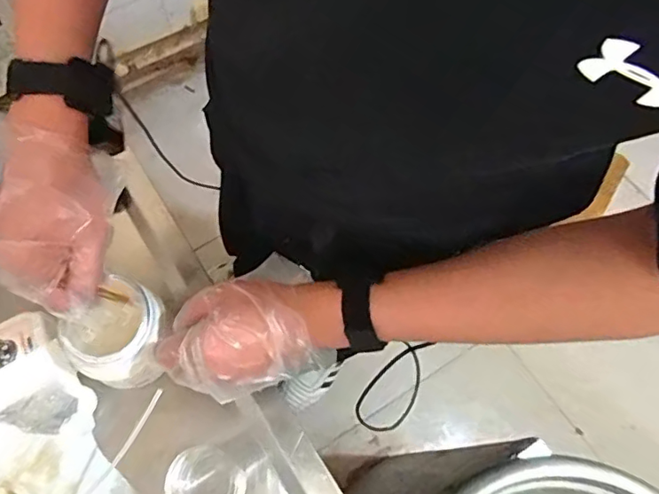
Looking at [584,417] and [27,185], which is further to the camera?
[584,417]

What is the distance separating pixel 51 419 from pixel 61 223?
230 mm

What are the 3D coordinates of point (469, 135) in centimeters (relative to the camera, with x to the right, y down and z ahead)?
(9.8, -8.0, 39.5)

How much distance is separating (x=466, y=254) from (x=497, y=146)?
3.10 inches

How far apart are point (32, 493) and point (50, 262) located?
267 mm

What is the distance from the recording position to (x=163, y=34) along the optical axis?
56.50 inches

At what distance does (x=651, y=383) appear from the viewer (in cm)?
140.1

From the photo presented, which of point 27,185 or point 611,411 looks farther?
point 611,411

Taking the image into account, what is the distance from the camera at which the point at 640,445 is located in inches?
52.37

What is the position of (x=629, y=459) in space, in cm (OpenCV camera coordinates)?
(66.2, 47.4, 131.9)

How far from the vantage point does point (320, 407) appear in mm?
1323

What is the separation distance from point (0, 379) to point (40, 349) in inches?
1.76

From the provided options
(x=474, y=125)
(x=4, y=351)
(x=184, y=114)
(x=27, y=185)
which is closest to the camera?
(x=27, y=185)

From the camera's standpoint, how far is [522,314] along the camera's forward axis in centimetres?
35.7

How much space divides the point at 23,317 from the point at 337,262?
0.344 metres

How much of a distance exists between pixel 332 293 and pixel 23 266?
221mm

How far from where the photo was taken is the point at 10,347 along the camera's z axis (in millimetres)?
513

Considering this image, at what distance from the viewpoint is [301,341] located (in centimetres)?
41.4

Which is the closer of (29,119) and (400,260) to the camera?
(29,119)

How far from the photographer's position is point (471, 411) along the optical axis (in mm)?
1346

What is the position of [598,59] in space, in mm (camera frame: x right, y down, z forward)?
(92, -65, 196)

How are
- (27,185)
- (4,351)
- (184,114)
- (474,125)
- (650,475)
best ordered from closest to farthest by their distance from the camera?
1. (27,185)
2. (474,125)
3. (4,351)
4. (650,475)
5. (184,114)

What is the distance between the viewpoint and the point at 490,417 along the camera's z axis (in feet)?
4.362
